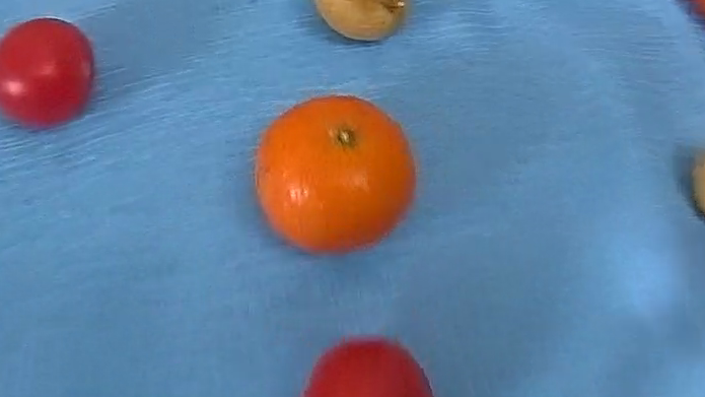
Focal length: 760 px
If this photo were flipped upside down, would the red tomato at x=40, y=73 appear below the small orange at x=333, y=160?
yes
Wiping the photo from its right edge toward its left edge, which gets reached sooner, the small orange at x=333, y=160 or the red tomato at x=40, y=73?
the small orange
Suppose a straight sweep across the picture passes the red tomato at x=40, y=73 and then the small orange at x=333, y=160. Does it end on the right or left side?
right
